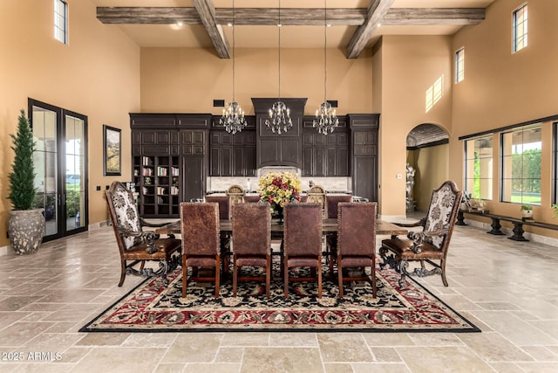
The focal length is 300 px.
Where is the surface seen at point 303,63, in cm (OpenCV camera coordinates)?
(80, -395, 977)

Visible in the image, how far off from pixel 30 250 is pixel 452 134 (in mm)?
10220

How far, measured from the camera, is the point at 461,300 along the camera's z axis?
3109mm

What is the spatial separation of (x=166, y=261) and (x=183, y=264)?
1.00 feet

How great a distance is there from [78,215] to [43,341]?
5303mm

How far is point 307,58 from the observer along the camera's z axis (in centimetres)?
976

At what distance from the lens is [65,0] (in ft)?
20.7

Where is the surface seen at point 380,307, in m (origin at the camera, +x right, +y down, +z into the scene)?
(0.99, 1.18, 2.95)

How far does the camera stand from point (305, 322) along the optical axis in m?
2.63

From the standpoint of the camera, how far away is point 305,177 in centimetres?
948

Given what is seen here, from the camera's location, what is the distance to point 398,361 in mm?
2084

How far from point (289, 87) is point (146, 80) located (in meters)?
4.63

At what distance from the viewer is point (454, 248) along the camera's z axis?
17.6ft

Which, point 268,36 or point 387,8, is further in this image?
point 268,36

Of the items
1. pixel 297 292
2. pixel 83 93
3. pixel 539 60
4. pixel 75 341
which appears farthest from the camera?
pixel 83 93

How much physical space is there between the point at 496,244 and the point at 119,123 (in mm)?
9523

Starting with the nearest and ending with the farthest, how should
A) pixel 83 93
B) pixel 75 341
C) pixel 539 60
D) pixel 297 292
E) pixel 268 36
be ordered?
pixel 75 341, pixel 297 292, pixel 539 60, pixel 83 93, pixel 268 36

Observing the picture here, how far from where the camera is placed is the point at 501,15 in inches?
270

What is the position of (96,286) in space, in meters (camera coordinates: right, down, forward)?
(-2.11, 1.15, 3.52)

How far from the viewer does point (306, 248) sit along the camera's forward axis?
10.3 feet

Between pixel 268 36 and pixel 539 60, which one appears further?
pixel 268 36

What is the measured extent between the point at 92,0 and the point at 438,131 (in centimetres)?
1043
